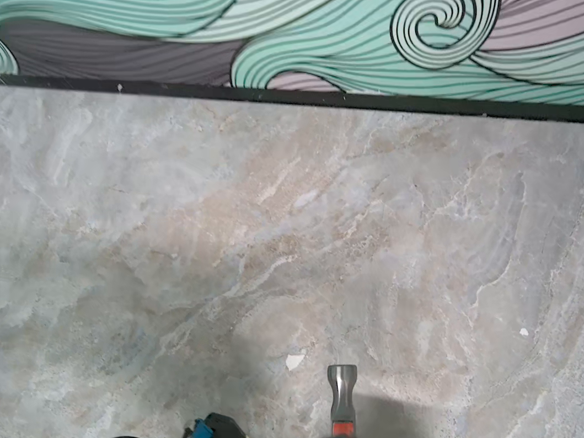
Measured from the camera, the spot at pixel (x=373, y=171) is 0.465 m away.
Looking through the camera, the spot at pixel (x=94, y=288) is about 0.473 m away.
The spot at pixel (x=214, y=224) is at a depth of 0.477 m.
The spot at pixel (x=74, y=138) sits 0.569 m from the camera.
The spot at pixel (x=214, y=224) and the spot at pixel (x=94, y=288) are 0.159 m apart.
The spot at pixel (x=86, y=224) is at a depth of 0.511 m.
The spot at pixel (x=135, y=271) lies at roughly 0.471 m from the camera.
